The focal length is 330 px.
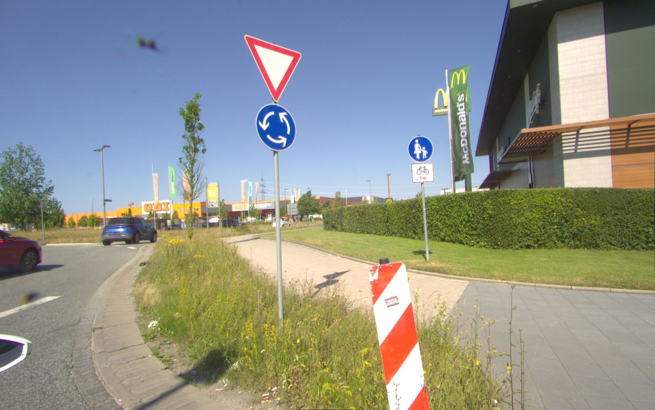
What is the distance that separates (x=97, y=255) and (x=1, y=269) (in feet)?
15.0

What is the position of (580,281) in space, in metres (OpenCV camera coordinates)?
(4.30, 1.14, 5.70)

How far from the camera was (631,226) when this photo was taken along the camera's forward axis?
8.30 metres

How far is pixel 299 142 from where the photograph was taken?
15.0 feet

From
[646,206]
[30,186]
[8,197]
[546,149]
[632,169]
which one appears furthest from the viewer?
[30,186]

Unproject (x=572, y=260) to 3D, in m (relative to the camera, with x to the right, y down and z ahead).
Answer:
(5.49, 1.06, 7.51)

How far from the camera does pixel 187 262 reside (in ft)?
29.9

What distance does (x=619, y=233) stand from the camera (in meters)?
8.46

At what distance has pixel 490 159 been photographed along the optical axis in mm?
47478

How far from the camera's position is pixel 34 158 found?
133 ft

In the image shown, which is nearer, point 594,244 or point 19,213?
point 594,244

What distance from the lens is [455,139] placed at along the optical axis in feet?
71.8

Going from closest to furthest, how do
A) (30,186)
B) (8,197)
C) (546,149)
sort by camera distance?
(546,149) < (8,197) < (30,186)

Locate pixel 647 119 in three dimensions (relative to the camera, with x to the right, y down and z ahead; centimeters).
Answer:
(1136, -313, 1191)

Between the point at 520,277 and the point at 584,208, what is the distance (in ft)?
13.8

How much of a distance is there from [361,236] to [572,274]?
1110cm

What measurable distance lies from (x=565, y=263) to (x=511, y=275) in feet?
6.19

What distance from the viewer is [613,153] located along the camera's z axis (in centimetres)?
1307

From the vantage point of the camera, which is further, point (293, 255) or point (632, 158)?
point (632, 158)

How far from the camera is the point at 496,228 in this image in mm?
9811

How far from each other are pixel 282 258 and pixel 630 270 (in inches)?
318

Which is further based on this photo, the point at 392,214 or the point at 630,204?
the point at 392,214

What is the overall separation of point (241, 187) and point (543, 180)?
62.0m
